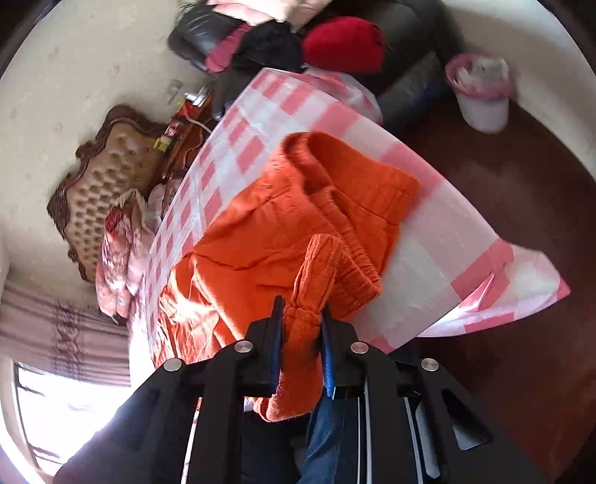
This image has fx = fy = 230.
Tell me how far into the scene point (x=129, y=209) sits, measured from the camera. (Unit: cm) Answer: 126.7 centimeters
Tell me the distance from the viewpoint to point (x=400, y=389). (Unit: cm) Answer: 6.3 centimeters
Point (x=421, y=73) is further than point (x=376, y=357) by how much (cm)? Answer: 45.9 centimeters
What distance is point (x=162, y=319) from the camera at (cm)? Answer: 43.8 centimeters
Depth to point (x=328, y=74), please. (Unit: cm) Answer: 48.6 centimeters
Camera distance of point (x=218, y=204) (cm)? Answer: 36.5 centimeters
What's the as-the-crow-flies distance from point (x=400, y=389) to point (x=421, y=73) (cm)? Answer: 88.4 centimeters
